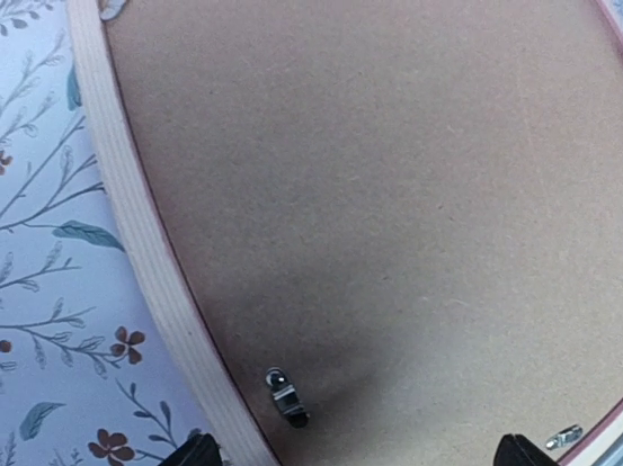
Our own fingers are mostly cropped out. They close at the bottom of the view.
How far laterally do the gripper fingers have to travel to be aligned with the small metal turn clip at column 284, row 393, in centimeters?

2.7 cm left

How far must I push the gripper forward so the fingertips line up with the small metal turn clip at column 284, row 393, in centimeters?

about 3.9 cm

